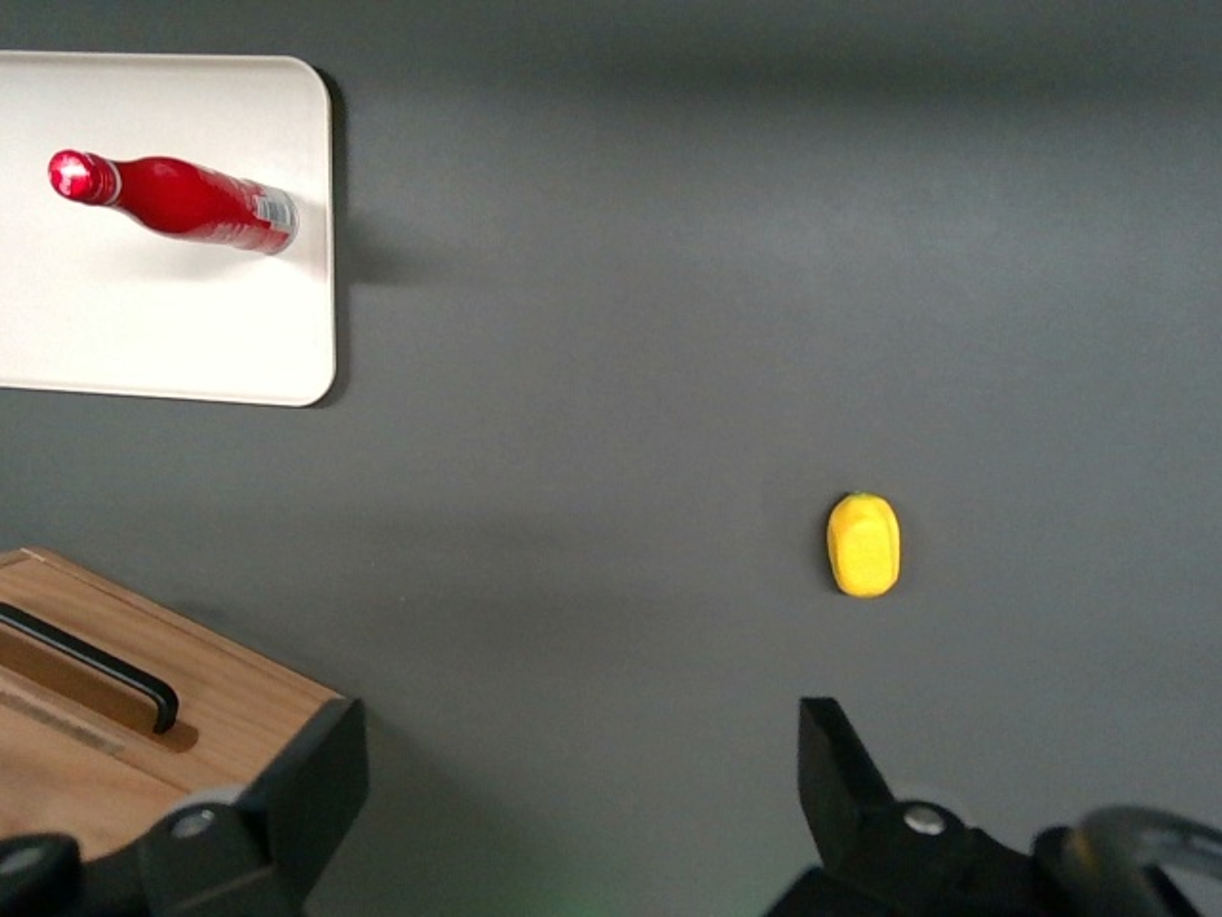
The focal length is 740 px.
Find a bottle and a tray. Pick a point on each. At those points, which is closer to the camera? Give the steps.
Bottle: pixel (180, 199), depth ~ 45.9 cm
Tray: pixel (111, 306), depth ~ 61.3 cm
Depths: 45.9 < 61.3
Answer: bottle
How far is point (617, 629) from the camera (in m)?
0.62
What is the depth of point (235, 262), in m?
0.59
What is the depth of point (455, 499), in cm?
61.2
